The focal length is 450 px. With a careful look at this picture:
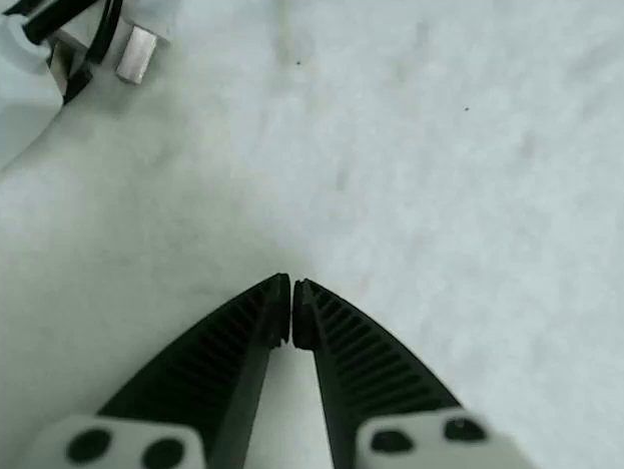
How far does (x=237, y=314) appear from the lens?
0.115 metres

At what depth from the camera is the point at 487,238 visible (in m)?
0.135

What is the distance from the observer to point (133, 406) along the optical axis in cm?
8.4

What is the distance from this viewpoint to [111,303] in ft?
0.446

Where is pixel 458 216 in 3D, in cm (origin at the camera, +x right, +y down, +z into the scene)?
(4.3, -0.5, 13.6)

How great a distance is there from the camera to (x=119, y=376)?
0.442 ft

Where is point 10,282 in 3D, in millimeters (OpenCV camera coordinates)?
(-91, 14, 137)

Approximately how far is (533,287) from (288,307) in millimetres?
71

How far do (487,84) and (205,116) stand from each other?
8.6cm

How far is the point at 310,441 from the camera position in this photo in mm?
132

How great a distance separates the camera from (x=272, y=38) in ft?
0.462

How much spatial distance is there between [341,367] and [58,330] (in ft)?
0.296

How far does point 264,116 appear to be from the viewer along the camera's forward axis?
13.9cm

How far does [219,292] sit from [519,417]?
9.3 cm

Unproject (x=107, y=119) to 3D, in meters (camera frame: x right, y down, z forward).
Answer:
(-0.063, -0.036, 0.140)

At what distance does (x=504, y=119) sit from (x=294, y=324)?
0.285ft

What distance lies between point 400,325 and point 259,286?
0.142 ft

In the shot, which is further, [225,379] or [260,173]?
[260,173]

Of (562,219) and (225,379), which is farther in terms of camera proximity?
(562,219)

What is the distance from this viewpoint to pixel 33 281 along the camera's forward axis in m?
0.137

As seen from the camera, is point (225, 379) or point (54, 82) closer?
point (225, 379)
